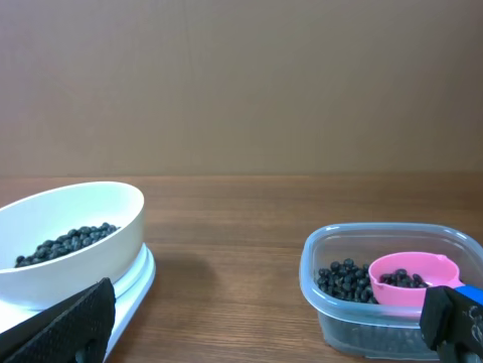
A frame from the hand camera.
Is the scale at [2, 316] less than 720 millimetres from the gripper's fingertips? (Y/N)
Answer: Y
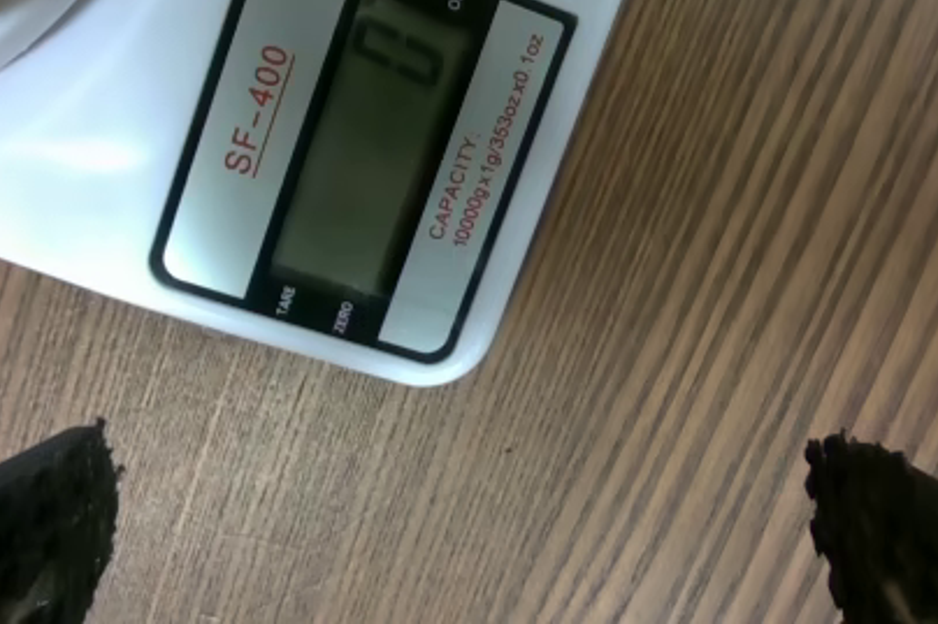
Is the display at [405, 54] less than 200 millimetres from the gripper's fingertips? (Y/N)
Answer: Y
